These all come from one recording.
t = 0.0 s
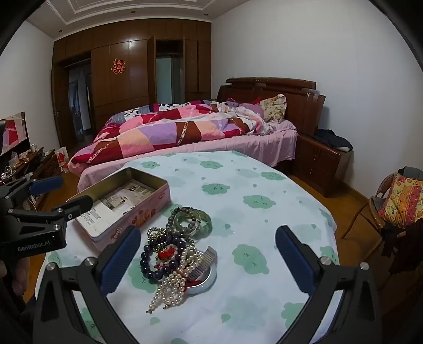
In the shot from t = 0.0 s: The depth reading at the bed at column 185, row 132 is 108.0 centimeters.
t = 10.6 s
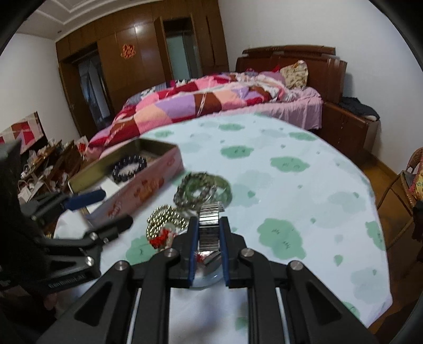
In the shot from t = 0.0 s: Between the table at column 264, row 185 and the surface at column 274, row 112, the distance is 150.9 centimeters.
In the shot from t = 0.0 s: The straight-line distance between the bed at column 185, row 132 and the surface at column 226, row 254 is 97.5 centimeters.
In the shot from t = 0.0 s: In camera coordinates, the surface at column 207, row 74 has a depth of 315.0 centimeters.
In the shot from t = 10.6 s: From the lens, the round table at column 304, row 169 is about 23.8 centimeters away.
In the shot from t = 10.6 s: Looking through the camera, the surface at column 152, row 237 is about 18.9 centimeters away.
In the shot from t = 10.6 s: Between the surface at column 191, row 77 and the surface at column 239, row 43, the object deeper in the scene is the surface at column 191, row 77.
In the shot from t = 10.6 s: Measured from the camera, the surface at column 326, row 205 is 17.4 centimeters away.
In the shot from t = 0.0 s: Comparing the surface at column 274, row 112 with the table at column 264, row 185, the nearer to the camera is the table at column 264, row 185.
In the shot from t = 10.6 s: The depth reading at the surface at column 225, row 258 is 7.7 centimeters.
